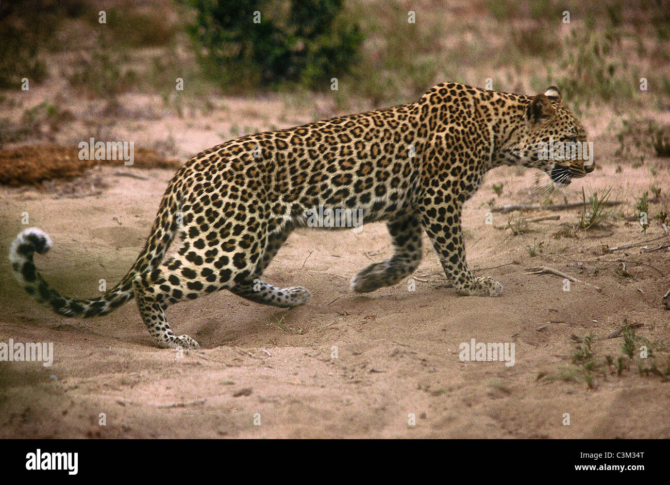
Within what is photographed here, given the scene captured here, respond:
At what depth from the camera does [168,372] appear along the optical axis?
4801 mm

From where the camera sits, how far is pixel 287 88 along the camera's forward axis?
480 inches

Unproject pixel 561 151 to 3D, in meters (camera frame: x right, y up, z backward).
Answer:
(2.01, 0.81, -6.07)

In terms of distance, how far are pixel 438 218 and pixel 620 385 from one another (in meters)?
2.12

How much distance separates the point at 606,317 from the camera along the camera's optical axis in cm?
551

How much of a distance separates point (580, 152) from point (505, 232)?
144cm

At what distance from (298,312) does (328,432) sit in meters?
2.27

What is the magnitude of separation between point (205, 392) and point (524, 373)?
2.15 metres

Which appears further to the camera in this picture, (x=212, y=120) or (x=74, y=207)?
(x=212, y=120)

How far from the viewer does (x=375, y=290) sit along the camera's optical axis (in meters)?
6.71

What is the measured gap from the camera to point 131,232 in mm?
7535

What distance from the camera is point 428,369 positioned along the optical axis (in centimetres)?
480

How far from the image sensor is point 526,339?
522 cm

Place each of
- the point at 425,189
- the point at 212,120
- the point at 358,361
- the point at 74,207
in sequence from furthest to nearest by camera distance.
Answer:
1. the point at 212,120
2. the point at 74,207
3. the point at 425,189
4. the point at 358,361

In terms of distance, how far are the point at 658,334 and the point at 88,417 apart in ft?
13.3

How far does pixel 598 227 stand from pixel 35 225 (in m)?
6.01

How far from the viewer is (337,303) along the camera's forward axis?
21.0 ft

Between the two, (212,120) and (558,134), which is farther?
(212,120)

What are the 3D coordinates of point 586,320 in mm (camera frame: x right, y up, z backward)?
(2022, -625, -5488)

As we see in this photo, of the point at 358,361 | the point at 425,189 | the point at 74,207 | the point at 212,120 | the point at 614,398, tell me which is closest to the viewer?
the point at 614,398

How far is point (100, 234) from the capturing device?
24.3 feet

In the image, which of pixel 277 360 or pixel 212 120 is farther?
pixel 212 120

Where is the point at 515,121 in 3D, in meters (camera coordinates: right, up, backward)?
(1.60, 1.08, -6.07)
